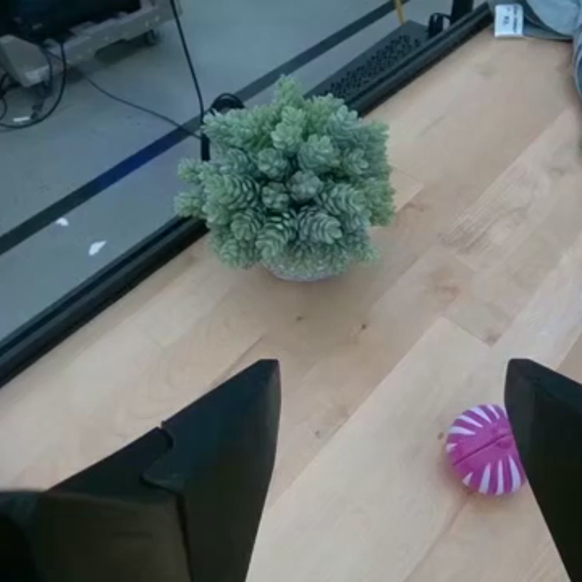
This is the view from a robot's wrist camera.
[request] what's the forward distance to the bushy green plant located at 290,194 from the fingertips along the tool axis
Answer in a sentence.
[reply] Projected onto the approach axis, the distance from the fingertips to the bushy green plant located at 290,194 comes to 0.239 meters.
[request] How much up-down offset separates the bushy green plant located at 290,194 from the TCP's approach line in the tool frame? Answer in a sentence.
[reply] In tool coordinates, the vertical delta from the gripper's pointing axis to the bushy green plant located at 290,194 is 0.002 meters up.
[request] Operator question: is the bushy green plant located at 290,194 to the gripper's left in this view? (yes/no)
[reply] Yes
